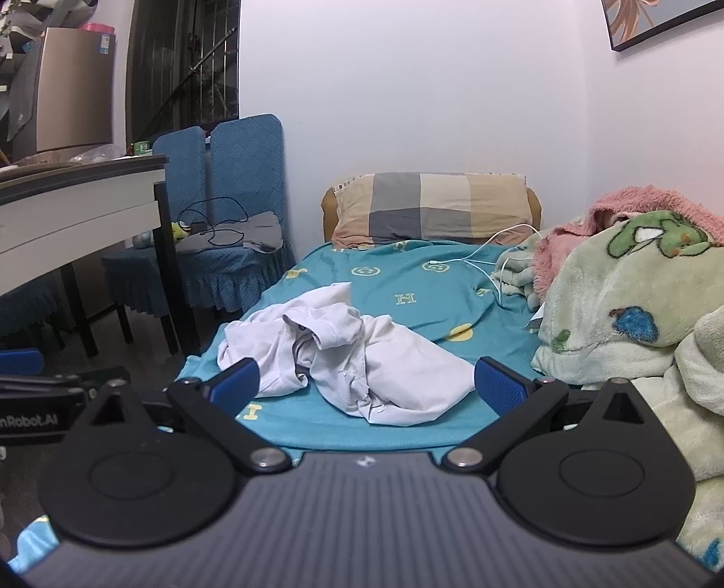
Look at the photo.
**How much greater is the camera distance to the point at (x=299, y=240) than to the point at (x=435, y=277) (mm)?**
approximately 678 mm

**How far back from the lens is the point at (x=467, y=226) (mm)?**
approximately 1060 mm

**Check whether the distance from the camera to the point at (x=519, y=47) is below 700 mm. Write 1 for yes and 0 for no.**
0

**What is the true 3D distance from the point at (x=435, y=277) to the point at (x=467, y=226) (mm)?**
approximately 332 mm

